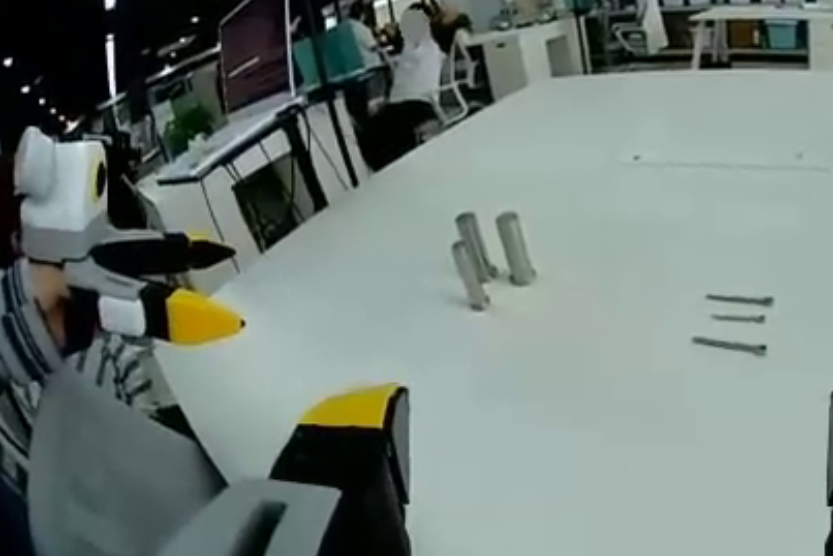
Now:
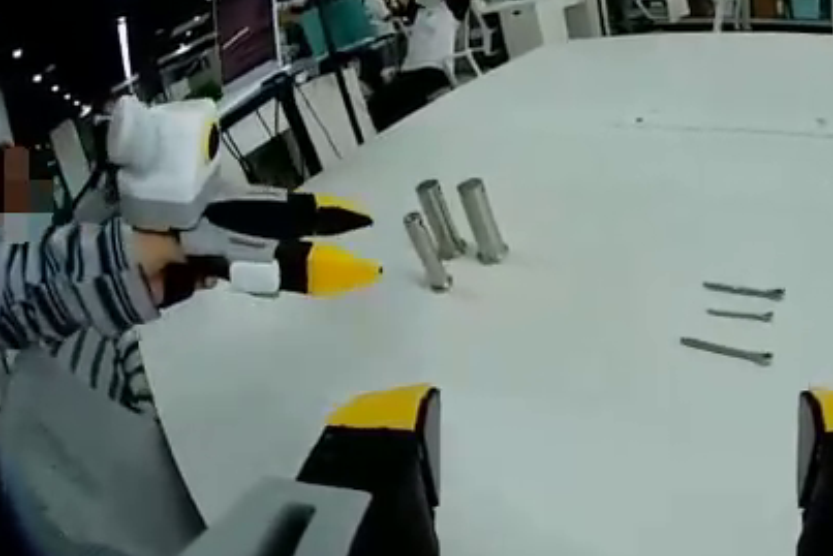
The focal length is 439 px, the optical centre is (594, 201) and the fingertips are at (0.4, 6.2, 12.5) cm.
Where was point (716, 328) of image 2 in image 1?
[720, 329]
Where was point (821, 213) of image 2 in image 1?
[801, 236]
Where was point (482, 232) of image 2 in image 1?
[515, 259]
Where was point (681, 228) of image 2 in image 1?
[683, 252]
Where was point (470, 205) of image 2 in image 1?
[505, 235]
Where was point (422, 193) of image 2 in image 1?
[461, 224]
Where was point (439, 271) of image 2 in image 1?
[479, 293]
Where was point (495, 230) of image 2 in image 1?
[525, 257]
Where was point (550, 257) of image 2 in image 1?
[574, 279]
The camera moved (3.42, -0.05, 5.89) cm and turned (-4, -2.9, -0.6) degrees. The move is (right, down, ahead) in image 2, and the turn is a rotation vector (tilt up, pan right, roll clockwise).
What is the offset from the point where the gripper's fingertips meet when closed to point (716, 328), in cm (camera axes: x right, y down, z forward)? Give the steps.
Same point in image 1: (720, 329)
Lens distortion: too large to triangulate
Estimated depth ≈ 23.7 cm
Right of the camera ≈ 7.0 cm
Down from the camera ≈ 7.3 cm
From the fingertips = (right, down, depth) - fingertips = (7.0, 7.3, 23.7) - (0.4, 6.2, 12.5) = (6.6, 1.1, 11.2) cm
Would closing now pinch that exact spot? no
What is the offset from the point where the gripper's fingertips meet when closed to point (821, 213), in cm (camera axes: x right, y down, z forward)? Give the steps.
Same point in image 1: (801, 236)
Lens distortion: too large to triangulate
Estimated depth ≈ 30.9 cm
Right of the camera ≈ 17.6 cm
Down from the camera ≈ 1.0 cm
From the fingertips = (right, down, depth) - fingertips = (17.6, 1.0, 30.9) - (0.4, 6.2, 12.5) = (17.2, -5.2, 18.4) cm
Would closing now pinch that exact spot? no
